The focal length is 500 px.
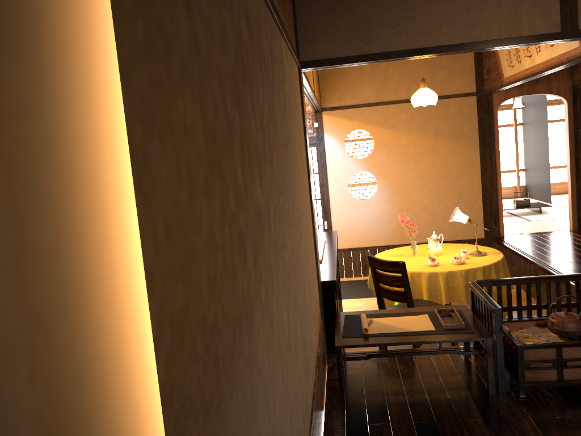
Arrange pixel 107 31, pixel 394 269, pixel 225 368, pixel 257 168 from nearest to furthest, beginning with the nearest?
pixel 107 31
pixel 225 368
pixel 257 168
pixel 394 269

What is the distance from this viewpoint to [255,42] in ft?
4.91

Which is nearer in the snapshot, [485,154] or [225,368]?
[225,368]

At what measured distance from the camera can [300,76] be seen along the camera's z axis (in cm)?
327

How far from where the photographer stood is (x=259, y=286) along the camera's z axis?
4.04ft

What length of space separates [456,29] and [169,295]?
3121 millimetres

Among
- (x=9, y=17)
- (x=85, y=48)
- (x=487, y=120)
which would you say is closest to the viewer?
(x=9, y=17)

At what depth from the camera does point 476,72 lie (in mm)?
6920

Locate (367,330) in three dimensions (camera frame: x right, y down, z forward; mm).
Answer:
(466, 772, 3052)

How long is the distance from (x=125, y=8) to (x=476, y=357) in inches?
132

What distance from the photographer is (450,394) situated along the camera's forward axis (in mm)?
2885

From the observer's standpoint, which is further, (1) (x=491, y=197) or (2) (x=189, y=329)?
(1) (x=491, y=197)

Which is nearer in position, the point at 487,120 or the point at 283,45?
the point at 283,45

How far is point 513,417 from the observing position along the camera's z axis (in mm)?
2590

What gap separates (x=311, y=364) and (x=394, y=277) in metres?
1.84

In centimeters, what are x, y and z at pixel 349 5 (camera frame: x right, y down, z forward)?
(39, -128, 327)

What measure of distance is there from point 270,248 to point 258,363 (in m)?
0.40

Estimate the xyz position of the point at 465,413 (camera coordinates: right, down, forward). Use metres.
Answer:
(0.93, 1.11, 2.67)

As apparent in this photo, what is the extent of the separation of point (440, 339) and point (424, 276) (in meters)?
1.85

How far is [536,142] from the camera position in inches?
404

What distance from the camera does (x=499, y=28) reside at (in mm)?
3196

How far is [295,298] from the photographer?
201 centimetres

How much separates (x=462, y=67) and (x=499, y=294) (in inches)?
176
